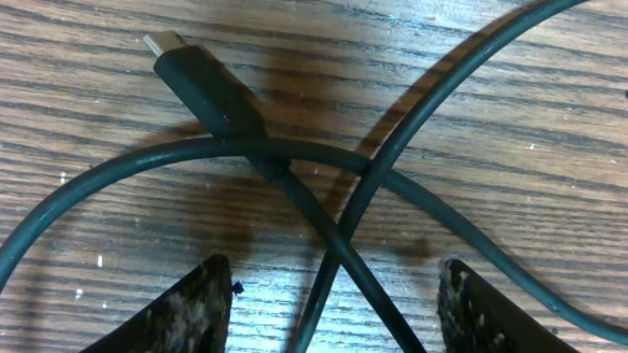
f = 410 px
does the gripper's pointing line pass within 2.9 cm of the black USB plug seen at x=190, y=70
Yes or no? no
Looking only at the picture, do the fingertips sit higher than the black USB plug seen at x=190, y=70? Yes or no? no
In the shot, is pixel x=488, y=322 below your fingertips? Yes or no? yes
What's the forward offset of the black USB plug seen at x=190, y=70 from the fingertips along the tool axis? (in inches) around 0.6 in
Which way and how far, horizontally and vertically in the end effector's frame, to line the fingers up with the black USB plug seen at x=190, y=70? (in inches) 1.3 in left / 1.8 in up
